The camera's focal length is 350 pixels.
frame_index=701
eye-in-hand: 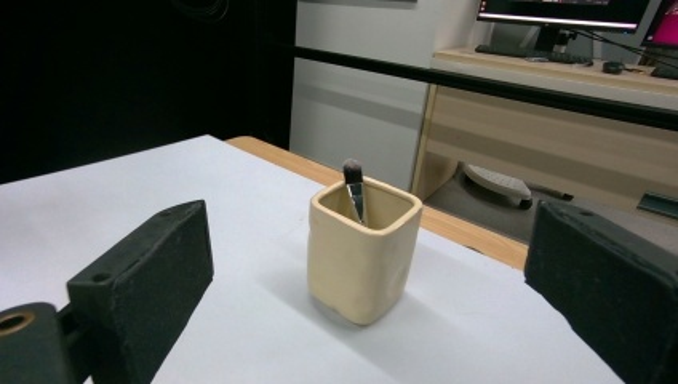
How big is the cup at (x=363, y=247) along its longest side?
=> ~13.0 cm
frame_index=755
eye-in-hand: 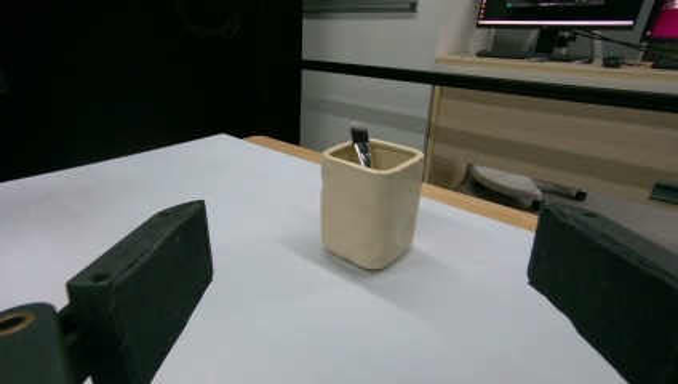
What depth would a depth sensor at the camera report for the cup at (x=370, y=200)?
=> ~29.9 cm
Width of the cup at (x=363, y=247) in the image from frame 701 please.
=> ~9.2 cm
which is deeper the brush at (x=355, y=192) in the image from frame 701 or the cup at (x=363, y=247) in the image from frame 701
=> the brush
